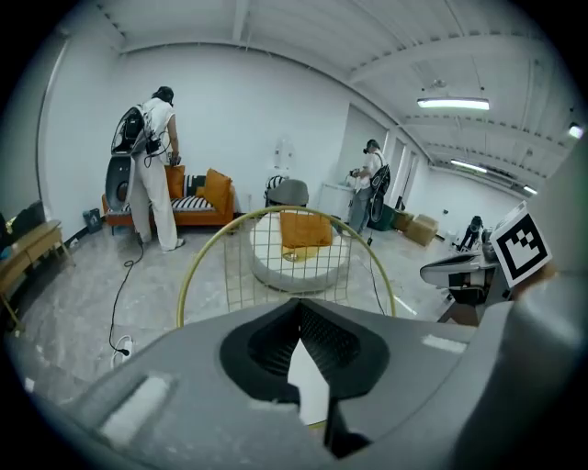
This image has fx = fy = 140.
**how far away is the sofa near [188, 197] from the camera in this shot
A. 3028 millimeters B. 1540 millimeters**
B

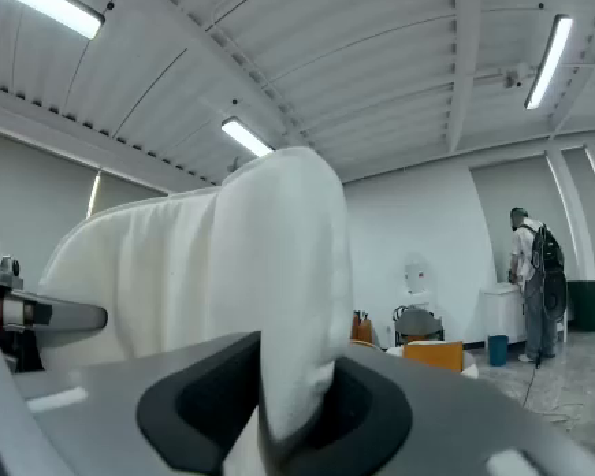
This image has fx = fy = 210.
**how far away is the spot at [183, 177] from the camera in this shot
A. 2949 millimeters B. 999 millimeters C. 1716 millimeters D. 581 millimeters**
A

